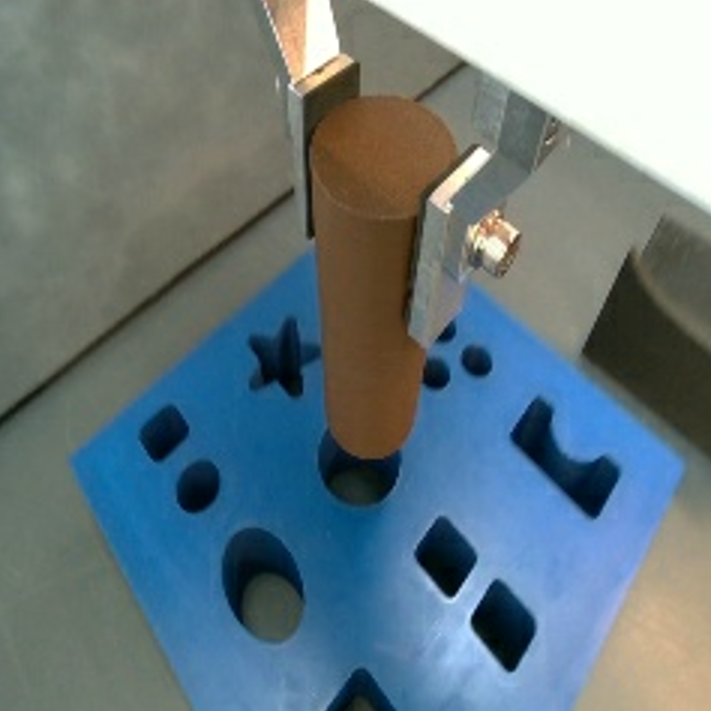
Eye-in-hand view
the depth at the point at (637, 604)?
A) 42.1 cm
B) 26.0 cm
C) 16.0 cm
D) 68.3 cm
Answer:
B
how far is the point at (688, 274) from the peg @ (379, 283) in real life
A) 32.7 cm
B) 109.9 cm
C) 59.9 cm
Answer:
A
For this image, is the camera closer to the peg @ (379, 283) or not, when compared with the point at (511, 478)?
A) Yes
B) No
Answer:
A
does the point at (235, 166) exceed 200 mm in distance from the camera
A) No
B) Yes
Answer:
B
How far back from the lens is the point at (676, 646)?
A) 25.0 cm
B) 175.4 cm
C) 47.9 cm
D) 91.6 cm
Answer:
A
